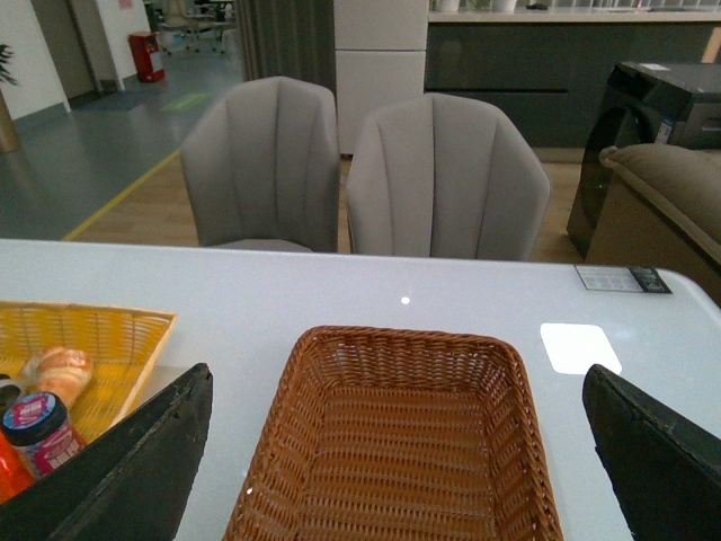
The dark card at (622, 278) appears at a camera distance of 77.7 centimeters.
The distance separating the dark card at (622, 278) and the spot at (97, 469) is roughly 86.7 centimeters.
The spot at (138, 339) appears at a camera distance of 57.3 centimeters.
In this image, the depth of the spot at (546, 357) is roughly 60.0 centimeters.
